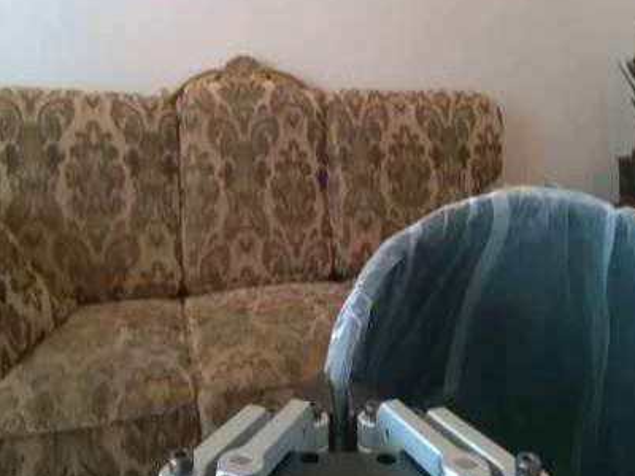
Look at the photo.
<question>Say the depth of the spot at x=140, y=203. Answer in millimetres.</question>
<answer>1688 mm.</answer>
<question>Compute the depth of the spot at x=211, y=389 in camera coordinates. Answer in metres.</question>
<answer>1.22 m.</answer>
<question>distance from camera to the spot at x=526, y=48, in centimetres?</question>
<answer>245 cm.</answer>
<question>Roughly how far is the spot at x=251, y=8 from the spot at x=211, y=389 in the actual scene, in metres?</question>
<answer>1.26 m.</answer>
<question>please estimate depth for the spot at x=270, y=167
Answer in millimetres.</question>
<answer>1830 mm.</answer>
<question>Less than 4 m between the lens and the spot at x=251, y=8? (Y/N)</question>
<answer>Y.</answer>
